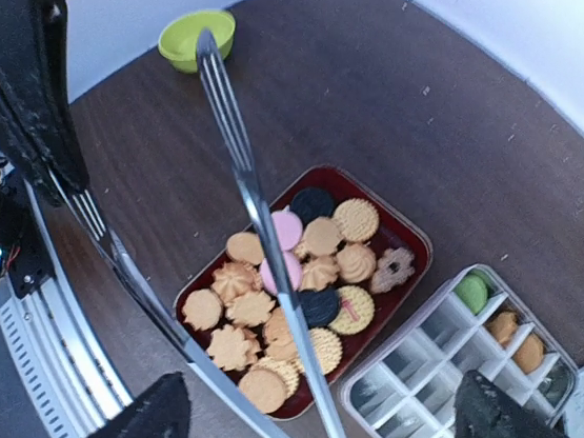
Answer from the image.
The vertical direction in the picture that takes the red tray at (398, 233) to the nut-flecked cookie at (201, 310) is down.
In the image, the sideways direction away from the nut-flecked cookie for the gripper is right.
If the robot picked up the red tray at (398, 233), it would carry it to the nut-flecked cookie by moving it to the left in the frame.
